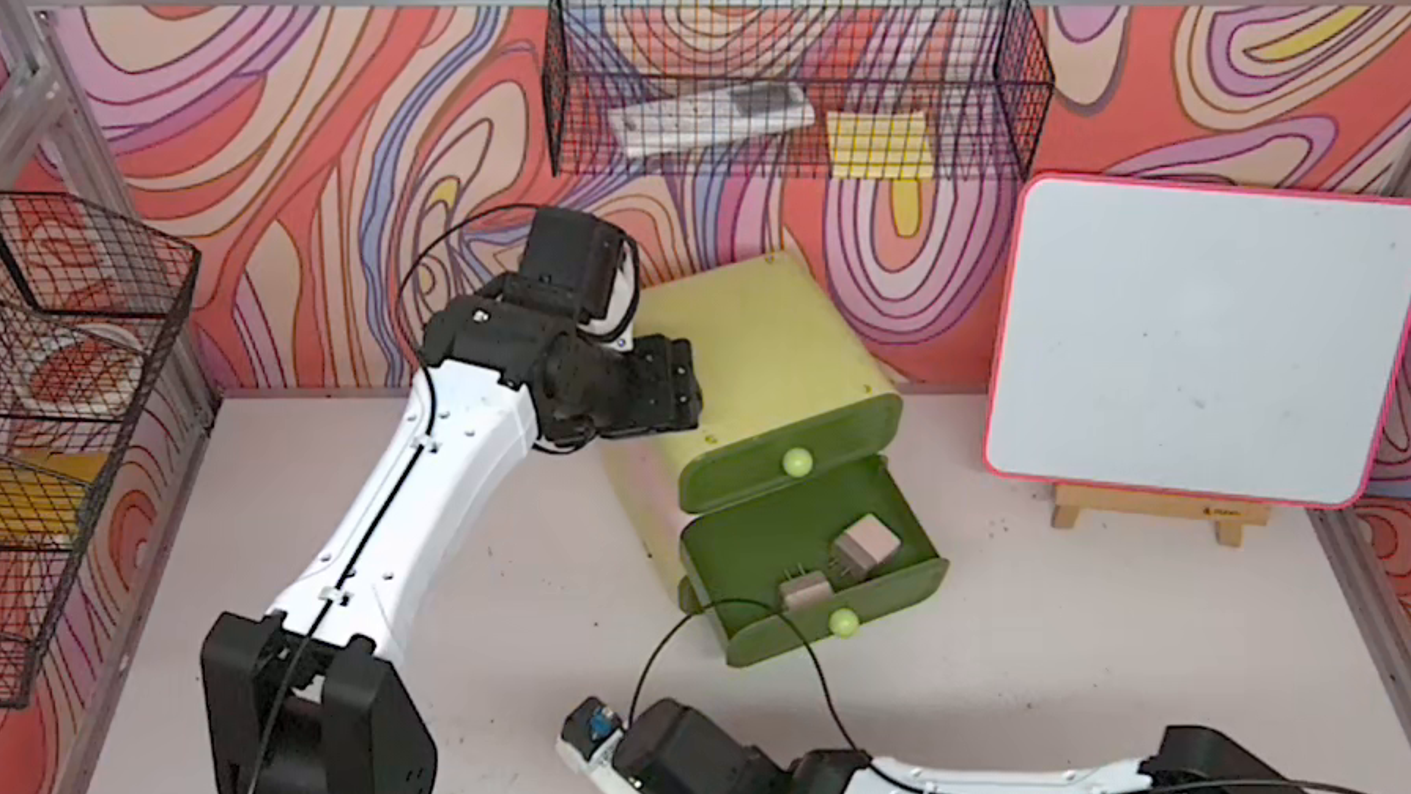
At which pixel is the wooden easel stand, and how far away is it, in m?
(1071, 503), 1.085 m
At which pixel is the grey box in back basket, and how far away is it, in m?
(692, 122), 0.908 m
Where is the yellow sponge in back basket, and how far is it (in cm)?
(899, 134), 91.9 cm
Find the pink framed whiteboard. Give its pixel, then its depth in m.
(1155, 333), 1.027 m
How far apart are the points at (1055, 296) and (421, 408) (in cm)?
63.4
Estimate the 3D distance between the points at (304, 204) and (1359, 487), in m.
1.010
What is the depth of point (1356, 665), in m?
1.017
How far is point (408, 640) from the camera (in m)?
0.569
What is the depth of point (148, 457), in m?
1.169
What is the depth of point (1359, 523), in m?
1.169
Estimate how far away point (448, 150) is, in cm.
105.0
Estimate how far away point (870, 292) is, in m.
1.177
